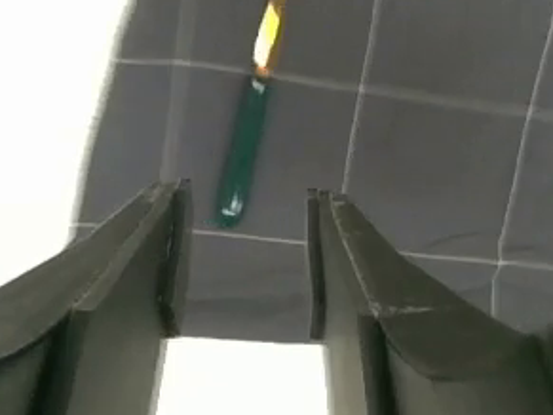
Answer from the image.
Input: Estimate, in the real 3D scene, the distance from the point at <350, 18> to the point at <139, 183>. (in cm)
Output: 13.9 cm.
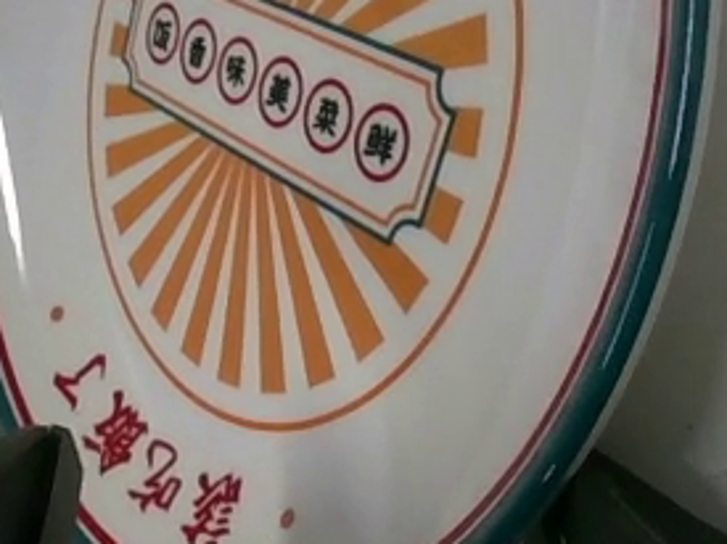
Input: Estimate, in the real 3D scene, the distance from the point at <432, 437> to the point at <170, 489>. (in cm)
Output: 7.0 cm.
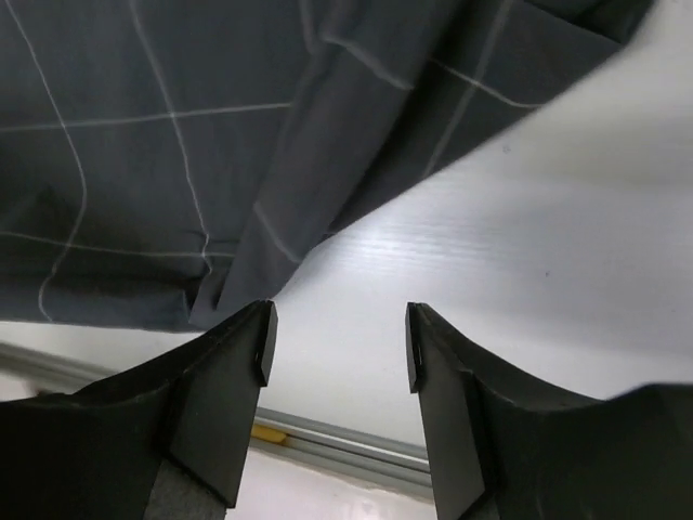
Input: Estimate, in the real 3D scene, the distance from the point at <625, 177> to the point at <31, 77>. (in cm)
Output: 34.6 cm.
